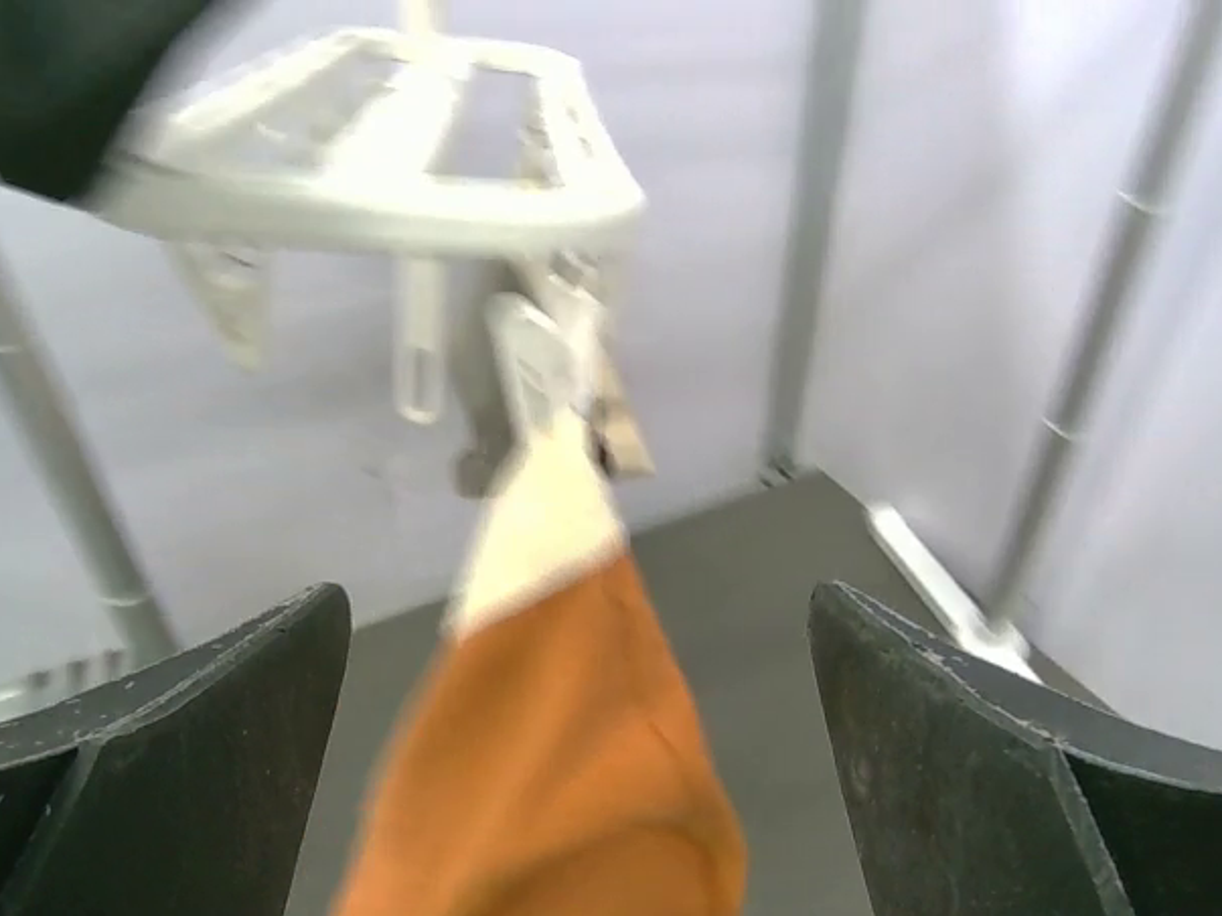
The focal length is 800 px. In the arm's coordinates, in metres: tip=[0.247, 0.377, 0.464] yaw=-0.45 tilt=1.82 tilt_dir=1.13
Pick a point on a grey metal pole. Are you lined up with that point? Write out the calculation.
Grey metal pole: pixel (1, 339)
Going straight down, the gripper lands: below the picture
Error right in the picture ~ -0.250 m
Error up in the picture ~ 0.202 m
Picture right, in the arm's axes = (cos(yaw), sin(yaw)) = (cos(-0.45), sin(-0.45)) = (0.900, -0.435)
Picture up, in the arm's axes = (-sin(yaw), cos(yaw)) = (0.435, 0.900)
Move = error right * picture right + error up * picture up = -0.250 * (0.900, -0.435) + 0.202 * (0.435, 0.900) = (-0.137, 0.291) m
New position = tip + move = (0.247, 0.377) + (-0.137, 0.291) = (0.110, 0.668) m
Length of the move = sqrt((-0.137)**2 + 0.291**2) = 0.322 m
Lined up (within 0.02 m)? 0.322 >= 0.02, so no
